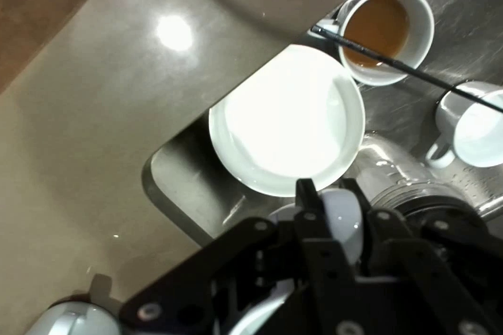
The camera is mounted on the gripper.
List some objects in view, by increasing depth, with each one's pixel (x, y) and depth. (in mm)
1. clear glass jar: [388, 176], 318 mm
2. white bowl: [301, 114], 368 mm

